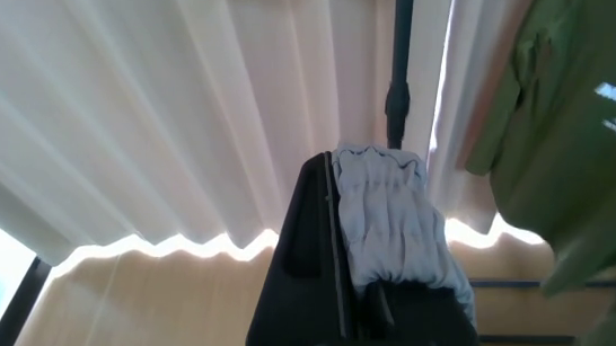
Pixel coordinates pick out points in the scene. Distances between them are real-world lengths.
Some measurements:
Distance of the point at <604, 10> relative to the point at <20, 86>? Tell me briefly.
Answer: About 104.6 centimeters, straight-line.
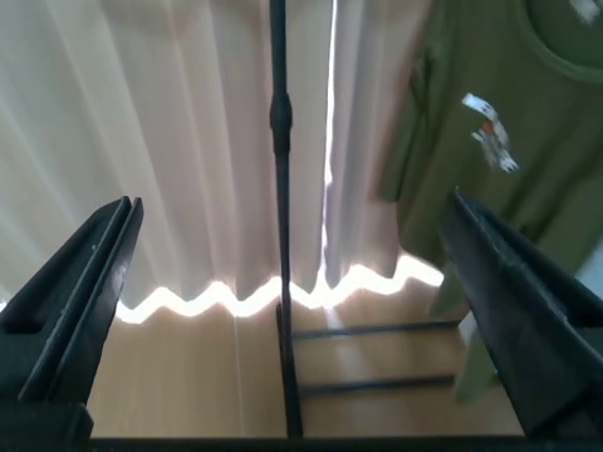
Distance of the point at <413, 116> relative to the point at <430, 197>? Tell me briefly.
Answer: About 15.5 centimeters, straight-line.
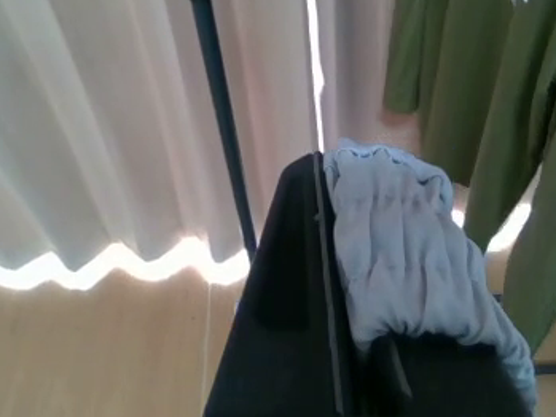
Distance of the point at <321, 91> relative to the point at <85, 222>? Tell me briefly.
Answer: About 60.9 centimeters, straight-line.
